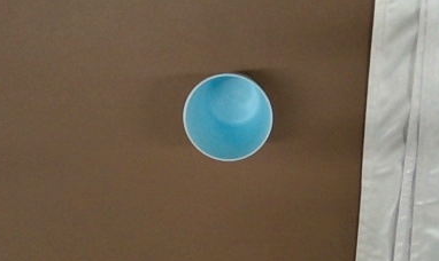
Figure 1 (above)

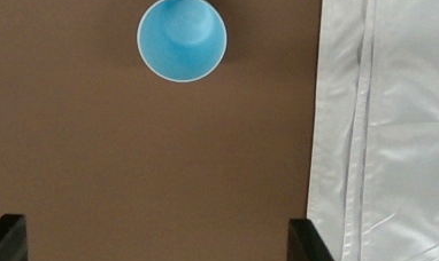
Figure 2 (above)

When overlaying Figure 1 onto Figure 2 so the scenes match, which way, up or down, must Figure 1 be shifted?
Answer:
up
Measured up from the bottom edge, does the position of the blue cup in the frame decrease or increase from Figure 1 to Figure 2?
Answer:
increase
